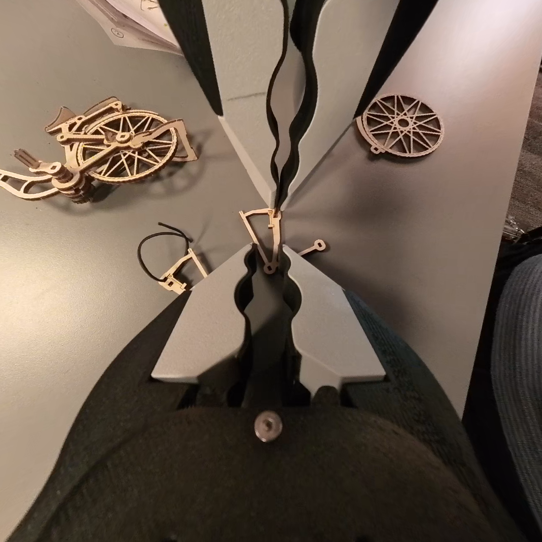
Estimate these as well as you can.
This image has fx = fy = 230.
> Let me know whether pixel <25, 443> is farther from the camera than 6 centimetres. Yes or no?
Yes.
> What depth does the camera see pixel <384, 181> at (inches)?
The distance between the lens and pixel <384, 181> is 6.8 inches.
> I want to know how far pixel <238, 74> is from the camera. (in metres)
From the viewpoint of this photo, pixel <238, 74> is 0.082 metres away.
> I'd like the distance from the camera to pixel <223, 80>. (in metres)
Pixel <223, 80> sits 0.083 metres from the camera.
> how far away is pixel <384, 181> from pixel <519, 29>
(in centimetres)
A string stretched from pixel <519, 29> to pixel <384, 181> would measure 24.4 centimetres.
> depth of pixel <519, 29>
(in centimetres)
Pixel <519, 29> has a depth from the camera of 22.7 centimetres.
